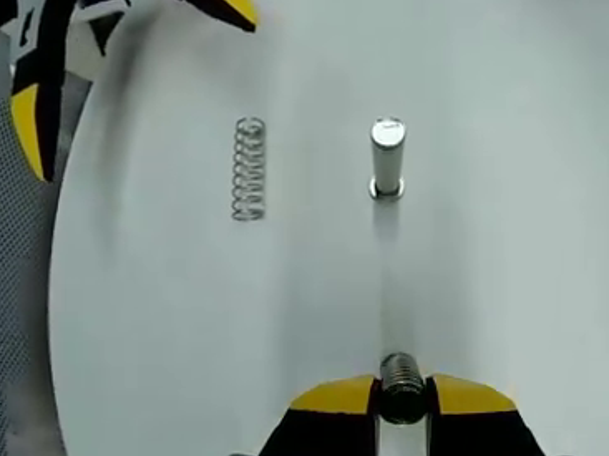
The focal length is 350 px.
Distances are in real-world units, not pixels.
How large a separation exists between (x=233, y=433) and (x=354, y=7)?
0.259 m

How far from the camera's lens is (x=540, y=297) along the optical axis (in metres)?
0.136

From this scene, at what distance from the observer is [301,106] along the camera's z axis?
0.608ft

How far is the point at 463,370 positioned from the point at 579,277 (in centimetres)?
7.6

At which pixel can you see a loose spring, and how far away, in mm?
[248, 166], 183 mm

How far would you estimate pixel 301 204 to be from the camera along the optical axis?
172 mm

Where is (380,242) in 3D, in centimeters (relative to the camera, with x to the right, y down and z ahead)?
(3.5, 0.7, 15.9)

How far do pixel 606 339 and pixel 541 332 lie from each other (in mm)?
41

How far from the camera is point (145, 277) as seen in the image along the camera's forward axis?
0.597 ft

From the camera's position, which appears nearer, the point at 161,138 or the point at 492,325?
the point at 492,325

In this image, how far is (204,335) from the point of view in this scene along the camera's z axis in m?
0.167

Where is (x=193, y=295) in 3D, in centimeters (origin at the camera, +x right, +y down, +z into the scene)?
(-5.8, 3.4, 17.3)

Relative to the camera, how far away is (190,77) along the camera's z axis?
0.210 metres

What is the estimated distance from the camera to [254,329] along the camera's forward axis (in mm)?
163

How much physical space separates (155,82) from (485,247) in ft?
0.761

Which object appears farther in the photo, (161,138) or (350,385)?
(161,138)

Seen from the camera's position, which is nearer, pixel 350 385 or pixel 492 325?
pixel 350 385

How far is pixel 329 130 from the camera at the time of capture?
7.02 inches
